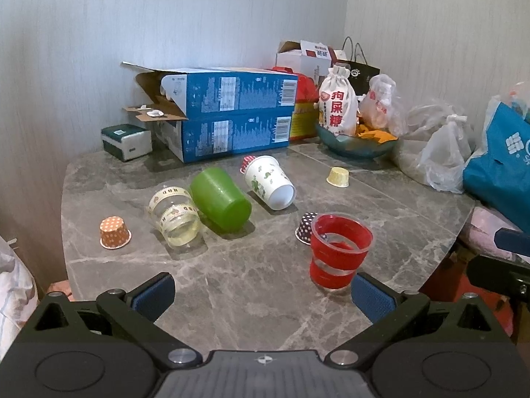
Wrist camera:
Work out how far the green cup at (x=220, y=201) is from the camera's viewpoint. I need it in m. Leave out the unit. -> 0.363
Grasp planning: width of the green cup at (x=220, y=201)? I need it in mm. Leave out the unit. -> 61
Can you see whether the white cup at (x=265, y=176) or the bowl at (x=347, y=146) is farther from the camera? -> bowl
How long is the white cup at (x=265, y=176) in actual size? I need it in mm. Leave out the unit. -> 96
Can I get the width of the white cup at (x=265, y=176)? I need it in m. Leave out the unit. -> 0.056
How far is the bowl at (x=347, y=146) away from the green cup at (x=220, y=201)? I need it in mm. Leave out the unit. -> 408
